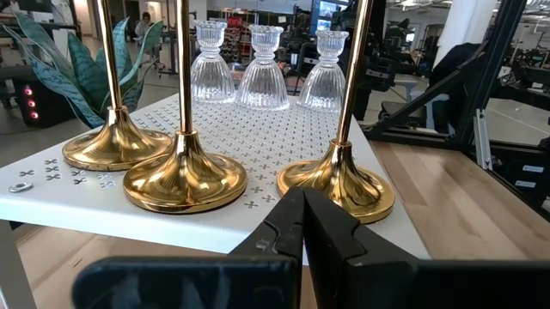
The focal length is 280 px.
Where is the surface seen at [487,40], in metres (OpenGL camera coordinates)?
(0.490, 0.270, -0.639)

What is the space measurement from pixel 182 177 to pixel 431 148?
0.76 metres

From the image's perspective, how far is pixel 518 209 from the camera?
479mm

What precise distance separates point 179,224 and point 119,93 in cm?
10.4

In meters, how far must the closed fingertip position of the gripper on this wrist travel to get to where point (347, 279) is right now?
0.05

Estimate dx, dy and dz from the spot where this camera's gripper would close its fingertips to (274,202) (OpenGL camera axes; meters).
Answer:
(-0.011, -0.006, -0.042)

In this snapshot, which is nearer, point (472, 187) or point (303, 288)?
point (303, 288)

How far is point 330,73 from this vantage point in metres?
0.35

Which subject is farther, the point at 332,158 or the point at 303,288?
the point at 303,288

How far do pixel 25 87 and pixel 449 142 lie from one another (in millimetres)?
3912

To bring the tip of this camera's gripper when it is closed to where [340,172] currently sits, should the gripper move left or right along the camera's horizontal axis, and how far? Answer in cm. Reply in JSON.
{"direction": "right", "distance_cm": 2.5}

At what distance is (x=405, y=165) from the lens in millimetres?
622

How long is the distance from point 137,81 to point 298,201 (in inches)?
14.08

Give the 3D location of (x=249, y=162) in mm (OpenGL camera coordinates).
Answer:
(-19, -4, -196)

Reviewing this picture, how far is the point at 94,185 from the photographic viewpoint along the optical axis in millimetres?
152

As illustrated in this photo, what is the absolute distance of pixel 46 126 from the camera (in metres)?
2.97

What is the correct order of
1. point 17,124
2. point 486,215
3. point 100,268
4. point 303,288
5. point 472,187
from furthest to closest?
point 17,124 > point 472,187 > point 486,215 > point 303,288 > point 100,268

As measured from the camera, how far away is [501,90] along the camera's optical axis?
87.7cm

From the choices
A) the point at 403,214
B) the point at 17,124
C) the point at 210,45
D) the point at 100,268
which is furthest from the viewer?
the point at 17,124

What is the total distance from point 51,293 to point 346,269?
327 mm

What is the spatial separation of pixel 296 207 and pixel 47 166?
0.550ft

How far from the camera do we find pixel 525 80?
830 mm

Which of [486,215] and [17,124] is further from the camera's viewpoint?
[17,124]

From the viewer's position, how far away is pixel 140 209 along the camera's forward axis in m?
0.14

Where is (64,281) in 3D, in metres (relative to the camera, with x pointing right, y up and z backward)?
(-0.213, -0.125, -0.277)

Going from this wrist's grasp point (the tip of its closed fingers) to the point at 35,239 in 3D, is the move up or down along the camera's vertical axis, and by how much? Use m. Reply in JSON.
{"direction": "down", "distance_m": 0.078}

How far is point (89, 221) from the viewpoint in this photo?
13.1cm
